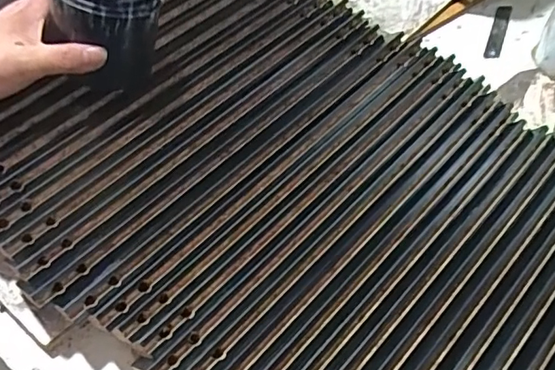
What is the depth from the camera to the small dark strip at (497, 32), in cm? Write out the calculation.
Opposite edges: (505, 5), (490, 59)
Physical size parallel to the image plane ≈ 6.2 cm
Apparent size = √((505 - 490)² + (59 - 5)²) = 56 px
Focal length ≈ 520 px
Distance from the camera = focal length · physical size / apparent size = 520 · 6.2 / 56 = 57.6 cm
